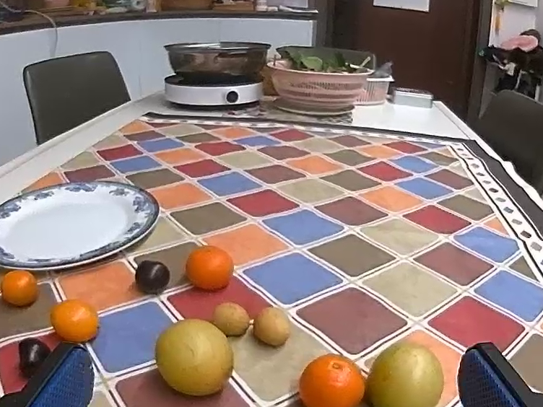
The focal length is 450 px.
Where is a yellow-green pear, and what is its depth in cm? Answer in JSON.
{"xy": [193, 358], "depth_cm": 24.8}
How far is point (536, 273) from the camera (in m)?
0.41
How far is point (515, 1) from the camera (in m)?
2.01
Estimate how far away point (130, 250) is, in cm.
42.6
